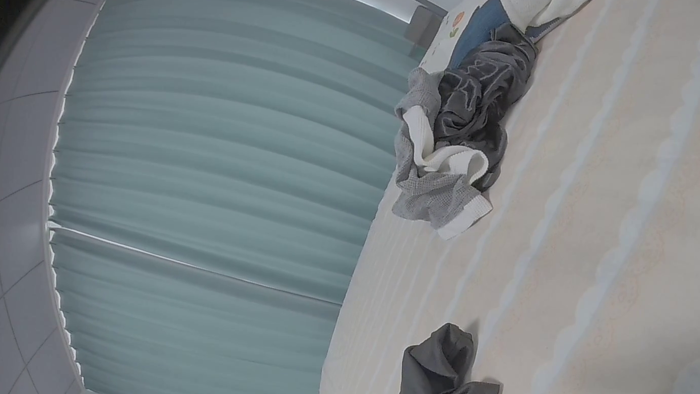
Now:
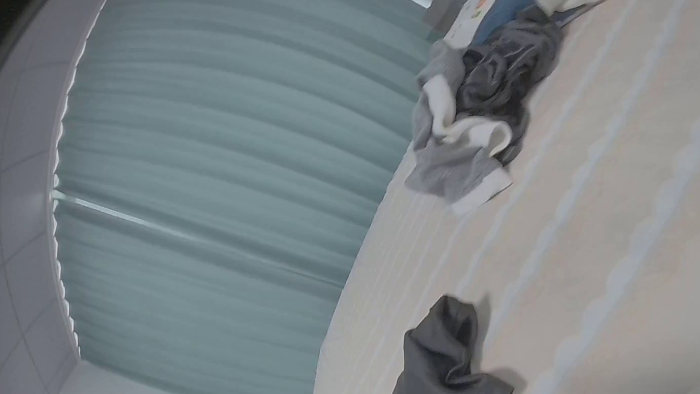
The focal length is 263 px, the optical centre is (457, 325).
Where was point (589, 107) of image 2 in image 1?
[560, 131]
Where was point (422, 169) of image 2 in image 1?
[406, 198]
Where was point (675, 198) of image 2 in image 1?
[639, 226]
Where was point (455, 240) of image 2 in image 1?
[442, 265]
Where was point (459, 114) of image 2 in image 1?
[438, 143]
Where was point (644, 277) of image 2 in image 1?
[609, 307]
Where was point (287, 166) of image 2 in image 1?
[280, 189]
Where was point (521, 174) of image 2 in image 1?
[499, 200]
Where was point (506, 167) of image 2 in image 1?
[485, 194]
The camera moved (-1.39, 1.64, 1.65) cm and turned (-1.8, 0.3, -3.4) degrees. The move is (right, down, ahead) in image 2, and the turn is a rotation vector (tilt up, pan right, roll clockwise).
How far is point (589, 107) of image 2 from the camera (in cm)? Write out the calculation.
Same point in image 1: (560, 131)
Lens distortion: too large to triangulate
Estimated depth ≈ 18.5 cm
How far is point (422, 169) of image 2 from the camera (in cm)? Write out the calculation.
Same point in image 1: (406, 198)
Lens distortion: too large to triangulate
Estimated depth ≈ 31.5 cm
